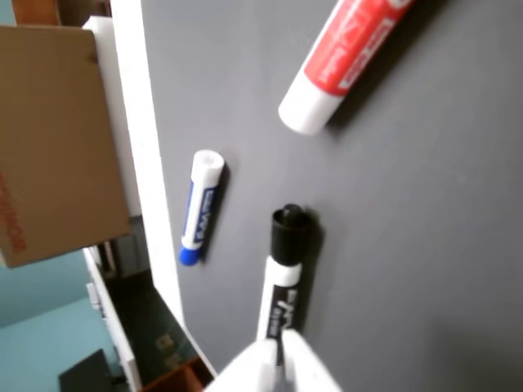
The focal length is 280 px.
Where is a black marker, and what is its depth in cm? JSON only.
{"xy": [282, 278], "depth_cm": 15.1}
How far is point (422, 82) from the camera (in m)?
0.09
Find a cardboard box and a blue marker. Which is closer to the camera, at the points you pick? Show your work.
Cardboard box: at (56, 139), depth: about 54.3 cm
Blue marker: at (199, 208), depth: about 21.9 cm
Depths: 21.9 < 54.3
Closer to the camera: blue marker
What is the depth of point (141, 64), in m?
0.29
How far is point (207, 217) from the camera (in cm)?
23.3
